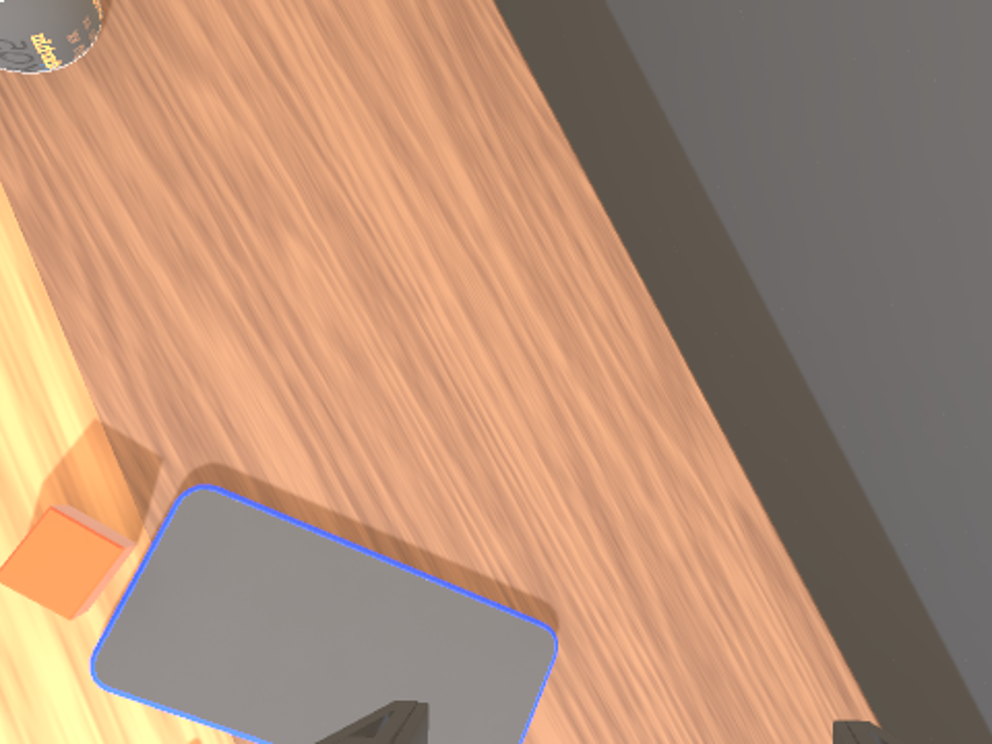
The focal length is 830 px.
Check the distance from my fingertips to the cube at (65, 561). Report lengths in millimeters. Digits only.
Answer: 226
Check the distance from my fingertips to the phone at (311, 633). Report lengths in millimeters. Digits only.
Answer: 213
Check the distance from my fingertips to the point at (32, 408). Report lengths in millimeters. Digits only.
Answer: 268
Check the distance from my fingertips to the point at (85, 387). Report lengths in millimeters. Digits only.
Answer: 262
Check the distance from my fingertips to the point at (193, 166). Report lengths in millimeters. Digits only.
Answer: 290
